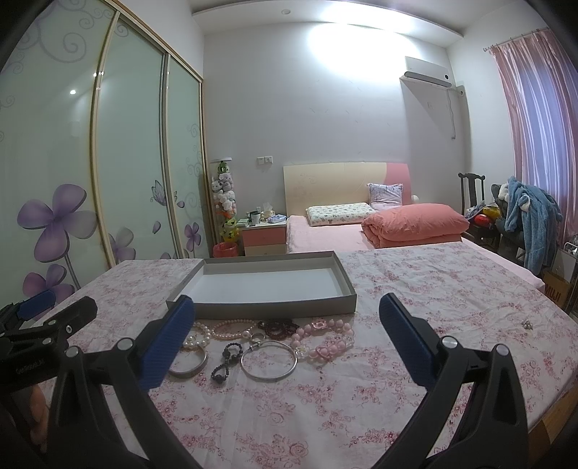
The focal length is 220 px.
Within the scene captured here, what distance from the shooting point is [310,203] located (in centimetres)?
236.6

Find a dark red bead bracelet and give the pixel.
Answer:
(278, 326)

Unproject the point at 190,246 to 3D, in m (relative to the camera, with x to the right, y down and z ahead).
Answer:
(-0.897, 0.102, 1.904)

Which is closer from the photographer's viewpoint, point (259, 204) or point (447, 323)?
point (447, 323)

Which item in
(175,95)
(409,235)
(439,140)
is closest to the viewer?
(409,235)

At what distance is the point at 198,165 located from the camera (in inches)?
84.69

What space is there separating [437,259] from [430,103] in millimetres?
2826

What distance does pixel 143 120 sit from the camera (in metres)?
1.161

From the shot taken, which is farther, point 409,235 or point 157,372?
point 409,235

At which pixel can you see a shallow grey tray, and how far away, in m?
(271, 305), 0.326 m

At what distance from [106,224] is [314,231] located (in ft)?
4.994

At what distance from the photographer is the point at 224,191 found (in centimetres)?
222.9

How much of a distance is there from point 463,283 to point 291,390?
0.395m

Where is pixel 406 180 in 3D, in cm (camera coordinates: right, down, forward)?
(137.5, -63.5, 226.8)

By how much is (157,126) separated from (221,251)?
1335mm

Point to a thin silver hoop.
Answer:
[269, 360]

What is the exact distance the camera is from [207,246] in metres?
2.314

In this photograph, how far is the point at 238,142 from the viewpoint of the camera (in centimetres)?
227.9

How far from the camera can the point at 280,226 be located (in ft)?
7.060

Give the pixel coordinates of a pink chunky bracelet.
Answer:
(325, 341)

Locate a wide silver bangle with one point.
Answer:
[188,364]

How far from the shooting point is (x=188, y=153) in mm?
1911

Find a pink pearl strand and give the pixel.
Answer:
(231, 328)
